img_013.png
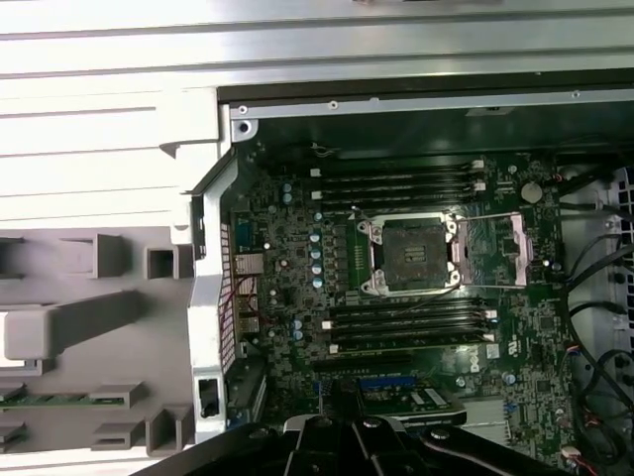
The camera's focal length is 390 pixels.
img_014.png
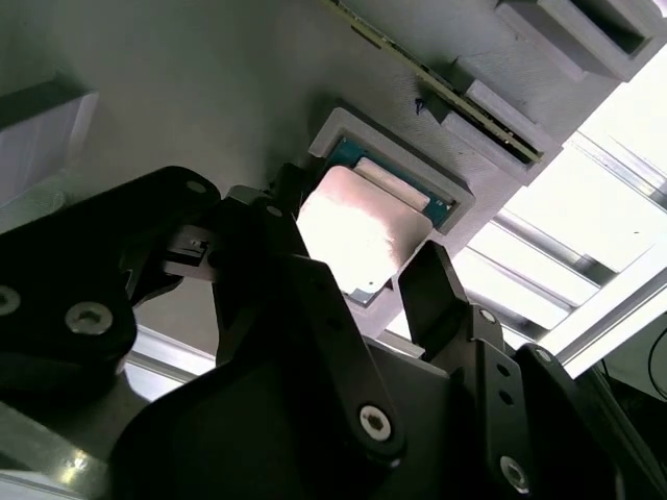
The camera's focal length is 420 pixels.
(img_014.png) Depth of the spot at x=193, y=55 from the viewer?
12.9 centimeters
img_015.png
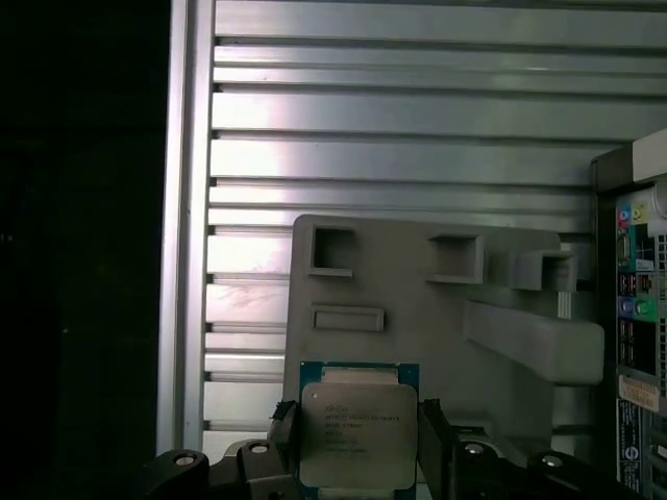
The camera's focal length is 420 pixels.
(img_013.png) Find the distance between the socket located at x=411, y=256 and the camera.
36.3 centimeters
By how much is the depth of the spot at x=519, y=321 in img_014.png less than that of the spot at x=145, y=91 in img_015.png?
97.0 centimeters
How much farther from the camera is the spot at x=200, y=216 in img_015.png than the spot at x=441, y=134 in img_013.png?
5.0 centimeters
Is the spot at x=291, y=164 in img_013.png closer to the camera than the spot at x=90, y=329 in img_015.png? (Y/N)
Y
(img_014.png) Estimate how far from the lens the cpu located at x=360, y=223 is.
14.3 centimeters
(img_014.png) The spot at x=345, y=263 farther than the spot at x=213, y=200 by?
4.8 centimeters
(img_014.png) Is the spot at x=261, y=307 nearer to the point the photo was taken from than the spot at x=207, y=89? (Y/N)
Y
